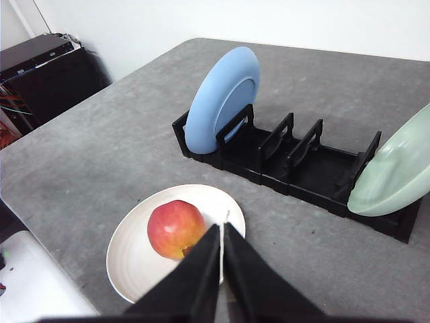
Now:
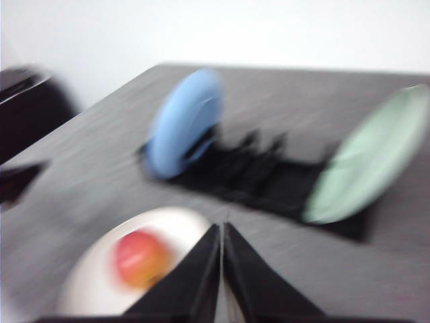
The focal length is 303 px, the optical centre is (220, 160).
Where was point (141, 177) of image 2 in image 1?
[176, 151]
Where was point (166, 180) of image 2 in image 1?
[199, 156]
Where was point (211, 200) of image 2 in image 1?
[245, 180]
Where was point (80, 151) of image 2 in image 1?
[118, 120]
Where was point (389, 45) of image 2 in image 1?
out of view
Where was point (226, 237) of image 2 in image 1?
on the gripper
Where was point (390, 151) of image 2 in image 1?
out of view
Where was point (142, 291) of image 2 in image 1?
[173, 261]
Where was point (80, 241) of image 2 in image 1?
[115, 207]
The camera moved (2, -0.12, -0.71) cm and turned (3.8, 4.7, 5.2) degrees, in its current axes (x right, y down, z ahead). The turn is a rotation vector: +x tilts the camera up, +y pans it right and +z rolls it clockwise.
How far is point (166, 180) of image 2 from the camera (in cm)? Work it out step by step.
Same point in image 1: (199, 156)
Lens distortion: small
Corrected for the turn = (199, 156) rotated by (-3.8, -4.7, -5.2) degrees = (174, 179)
Parallax in x = 174 - 166 = 8 px, too small to triangulate
Depth by eye ≈ 57.3 cm
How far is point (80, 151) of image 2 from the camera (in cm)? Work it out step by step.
Same point in image 1: (118, 120)
Lens distortion: small
Corrected for the turn = (118, 120) rotated by (-3.8, -4.7, -5.2) degrees = (88, 150)
Parallax in x = 88 - 80 = 8 px, too small to triangulate
Depth by eye ≈ 75.2 cm
